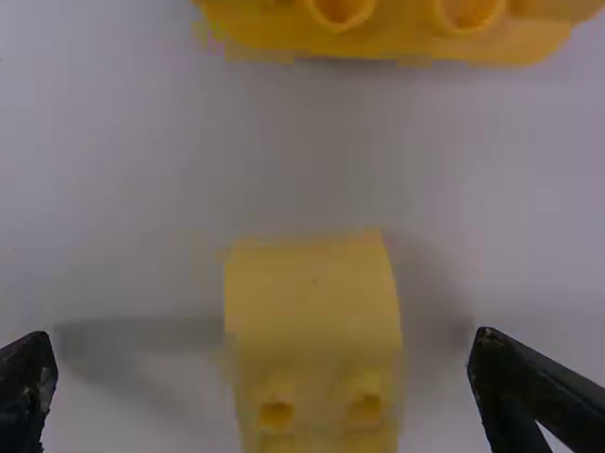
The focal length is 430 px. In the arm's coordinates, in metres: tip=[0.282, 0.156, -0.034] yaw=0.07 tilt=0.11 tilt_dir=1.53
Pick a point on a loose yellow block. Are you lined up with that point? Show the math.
Loose yellow block: pixel (312, 297)
Going straight down, the gripper lands at: (263, 354)
Offset right in the picture ≈ 0.009 m
Offset up in the picture ≈ 0.023 m
Picture right, in the arm's axes = (cos(yaw), sin(yaw)) = (cos(0.07), sin(0.07)) = (0.998, 0.070)
Picture up, in the arm's axes = (-sin(yaw), cos(yaw)) = (-0.070, 0.998)
Move = offset right × picture right + offset up × picture up = 0.009 × (0.998, 0.070) + 0.023 × (-0.070, 0.998) = (0.007, 0.024) m
New position = tip + move = (0.282, 0.156) + (0.007, 0.024) = (0.289, 0.180) m
Length of the move = √(0.007² + 0.024²) = 0.025 m
Lined up (within 0.02 m)? 0.025 ≥ 0.02, so no
